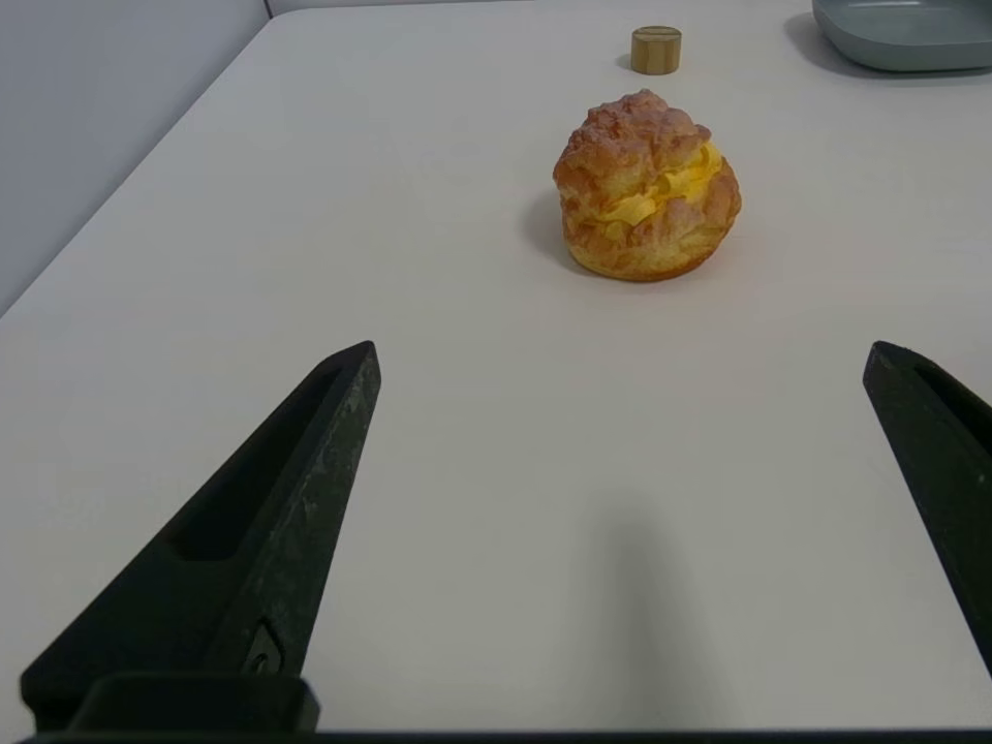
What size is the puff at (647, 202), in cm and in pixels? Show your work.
Real span: about 7.4 cm
Edge pixels: (609, 103), (676, 275)
Span in the image = sqrt((676 - 609)^2 + (275 - 103)^2) = 185 px
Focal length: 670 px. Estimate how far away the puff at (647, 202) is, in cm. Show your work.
Distance = focal length * real span / span in the image = 670 * 7.4 / 185 = 26.8 cm
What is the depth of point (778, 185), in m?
0.328
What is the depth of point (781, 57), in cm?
44.2
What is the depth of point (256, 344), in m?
0.259
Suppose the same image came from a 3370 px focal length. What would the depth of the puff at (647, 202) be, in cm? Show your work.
Distance = focal length * real span / span in the image = 3370 * 7.4 / 185 = 134.8 cm
